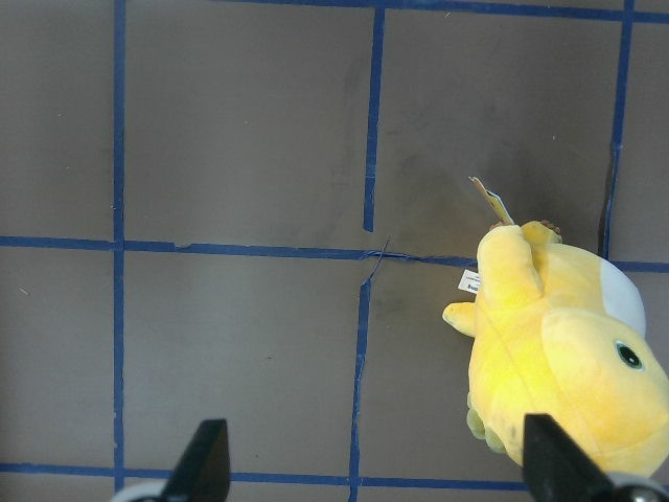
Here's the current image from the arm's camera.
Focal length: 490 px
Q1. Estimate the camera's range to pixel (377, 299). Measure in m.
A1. 0.477 m

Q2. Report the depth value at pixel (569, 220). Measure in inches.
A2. 18.5 in

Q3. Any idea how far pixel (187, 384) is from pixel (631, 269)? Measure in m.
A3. 0.452 m

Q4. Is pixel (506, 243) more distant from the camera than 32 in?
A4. no

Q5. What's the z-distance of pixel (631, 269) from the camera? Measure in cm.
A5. 47.2 cm

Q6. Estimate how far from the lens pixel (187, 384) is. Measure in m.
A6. 0.486 m

